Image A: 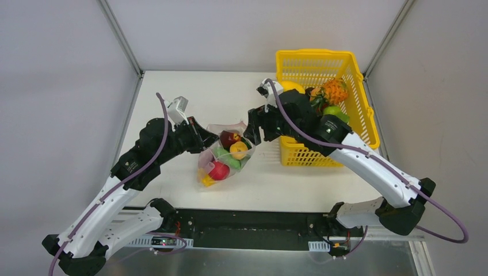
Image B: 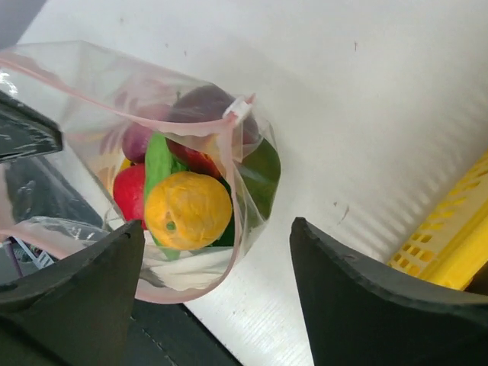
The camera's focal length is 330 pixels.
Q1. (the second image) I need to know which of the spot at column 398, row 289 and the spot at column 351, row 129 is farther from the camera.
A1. The more distant is the spot at column 351, row 129.

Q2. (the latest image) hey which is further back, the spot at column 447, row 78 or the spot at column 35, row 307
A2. My answer is the spot at column 447, row 78.

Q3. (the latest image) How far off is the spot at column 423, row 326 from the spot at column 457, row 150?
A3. 40.6 centimetres or so.

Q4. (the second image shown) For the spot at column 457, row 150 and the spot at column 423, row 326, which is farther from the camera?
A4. The spot at column 457, row 150 sits farther back.

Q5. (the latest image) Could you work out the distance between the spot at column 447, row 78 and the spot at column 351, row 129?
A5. It comes to 12.0 centimetres.

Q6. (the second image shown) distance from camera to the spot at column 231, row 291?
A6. Estimated at 43.2 centimetres.

